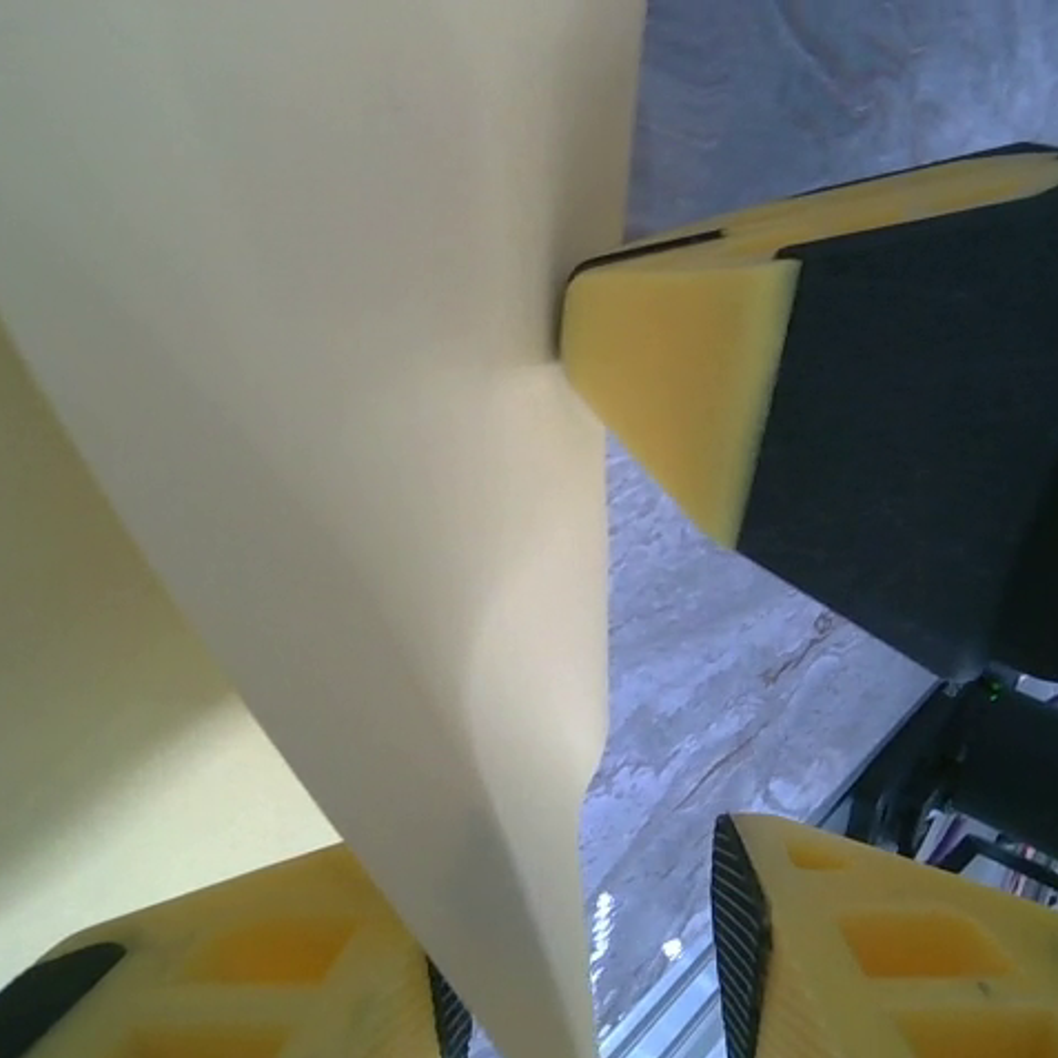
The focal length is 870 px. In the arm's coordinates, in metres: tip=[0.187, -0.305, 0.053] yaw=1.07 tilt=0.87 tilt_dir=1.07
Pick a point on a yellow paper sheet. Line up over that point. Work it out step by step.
Yellow paper sheet: at (271, 238)
Where the gripper would land: (397, 732)
Error right in the picture ≈ -0.005 m
Error up in the picture ≈ 0.061 m
Picture right, in the arm's axes = (cos(yaw), sin(yaw)) = (cos(1.07), sin(1.07)) = (0.480, 0.877)
Picture up, in the arm's axes = (-sin(yaw), cos(yaw)) = (-0.877, 0.480)
Move = error right × picture right + error up × picture up = -0.005 × (0.480, 0.877) + 0.061 × (-0.877, 0.480) = (-0.056, 0.025) m
Goal = tip + move = (0.187, -0.305) + (-0.056, 0.025) = (0.131, -0.280) m
Length of the move = √((-0.056)² + 0.025²) = 0.061 m
Lined up before moving (within 0.02 m)? 0.061 ≥ 0.02, so no
